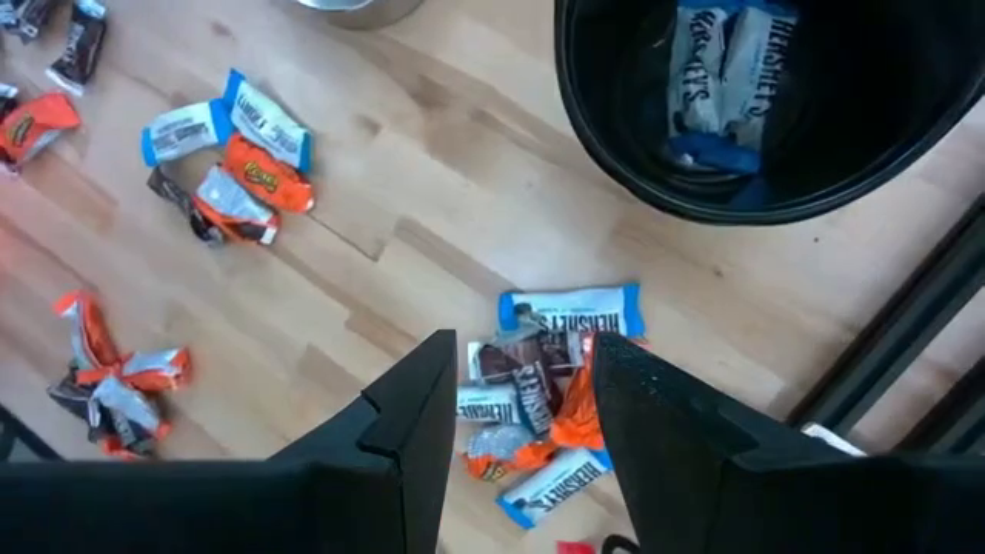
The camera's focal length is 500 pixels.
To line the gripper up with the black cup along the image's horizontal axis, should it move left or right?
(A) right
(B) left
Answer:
(A)
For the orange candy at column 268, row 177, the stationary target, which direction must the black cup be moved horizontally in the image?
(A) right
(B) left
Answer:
(B)
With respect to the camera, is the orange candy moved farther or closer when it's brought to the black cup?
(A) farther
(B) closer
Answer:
(B)
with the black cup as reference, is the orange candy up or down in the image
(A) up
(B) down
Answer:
(B)
